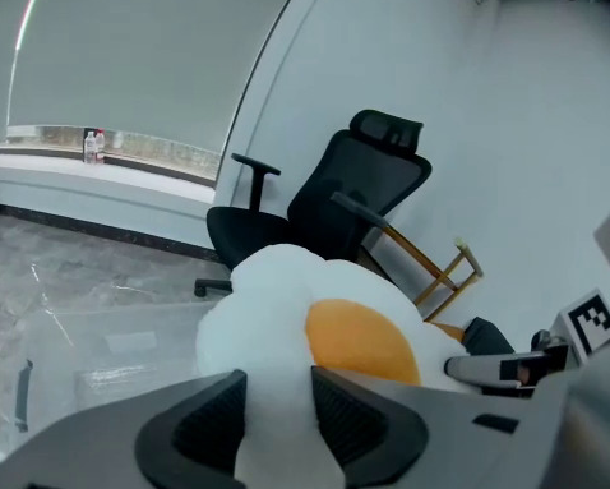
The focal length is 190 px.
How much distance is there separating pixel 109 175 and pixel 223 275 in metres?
0.88

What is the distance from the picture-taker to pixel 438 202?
38.25 inches

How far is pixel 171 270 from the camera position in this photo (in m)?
0.89

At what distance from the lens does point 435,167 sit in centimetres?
101.7

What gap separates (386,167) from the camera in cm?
79.8

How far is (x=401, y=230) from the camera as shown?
1.13m

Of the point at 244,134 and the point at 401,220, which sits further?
the point at 401,220

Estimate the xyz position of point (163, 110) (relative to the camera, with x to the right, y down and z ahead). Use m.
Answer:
(-0.708, -0.745, 0.780)

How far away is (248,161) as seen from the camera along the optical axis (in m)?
0.76

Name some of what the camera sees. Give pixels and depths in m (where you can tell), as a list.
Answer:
- white fabric (280,304)
- black office chair (337,195): 0.426 m

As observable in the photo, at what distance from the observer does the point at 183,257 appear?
1.01 meters

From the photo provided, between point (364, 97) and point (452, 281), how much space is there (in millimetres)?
989

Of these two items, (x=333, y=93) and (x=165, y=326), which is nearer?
(x=165, y=326)

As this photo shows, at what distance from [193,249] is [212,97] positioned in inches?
33.47

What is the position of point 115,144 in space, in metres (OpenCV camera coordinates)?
(-1.128, -0.672, 0.819)

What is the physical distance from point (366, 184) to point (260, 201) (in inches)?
21.13

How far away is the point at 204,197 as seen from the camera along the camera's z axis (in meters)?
0.97

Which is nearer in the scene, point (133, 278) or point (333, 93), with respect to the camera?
point (133, 278)
